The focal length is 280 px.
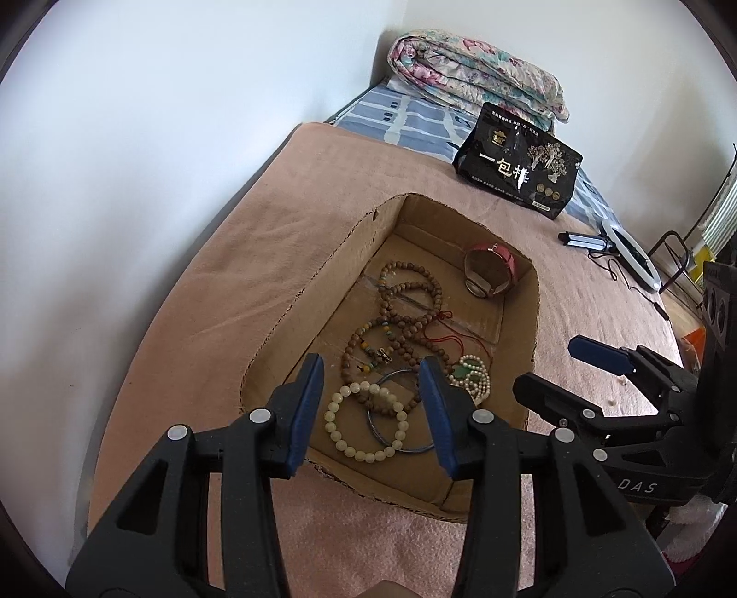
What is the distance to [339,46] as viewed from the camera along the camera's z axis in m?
0.448

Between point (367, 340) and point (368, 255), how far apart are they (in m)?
0.089

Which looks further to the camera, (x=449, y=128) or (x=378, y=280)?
(x=449, y=128)

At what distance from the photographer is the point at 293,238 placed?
29.7cm

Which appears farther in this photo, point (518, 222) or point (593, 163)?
point (593, 163)

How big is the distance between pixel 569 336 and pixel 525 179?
0.969 feet

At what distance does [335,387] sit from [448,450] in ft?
0.484

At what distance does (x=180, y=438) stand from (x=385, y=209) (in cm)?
24.9

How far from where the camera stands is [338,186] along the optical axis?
1.221ft

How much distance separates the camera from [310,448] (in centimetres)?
17.3

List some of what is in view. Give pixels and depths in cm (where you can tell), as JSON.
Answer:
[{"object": "folded floral quilt", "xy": [474, 87], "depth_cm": 80.6}, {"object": "pale bead bracelet", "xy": [342, 443]}, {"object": "open cardboard box", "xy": [322, 285], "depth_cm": 20.7}, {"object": "ring light", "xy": [631, 256]}, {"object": "pink-strap watch", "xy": [491, 273], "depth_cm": 28.1}, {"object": "black printed package", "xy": [516, 172], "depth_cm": 42.6}]

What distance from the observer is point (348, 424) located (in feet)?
0.627

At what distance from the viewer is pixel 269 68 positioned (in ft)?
0.890

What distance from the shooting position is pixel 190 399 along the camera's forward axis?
176 millimetres

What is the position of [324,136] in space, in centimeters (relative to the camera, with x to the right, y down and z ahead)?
(-7.7, -26.7, 43.9)

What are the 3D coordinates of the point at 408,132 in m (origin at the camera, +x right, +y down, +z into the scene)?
(0.094, -0.377, 0.601)

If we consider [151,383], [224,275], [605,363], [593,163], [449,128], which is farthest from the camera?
[593,163]

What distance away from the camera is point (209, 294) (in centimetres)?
23.2
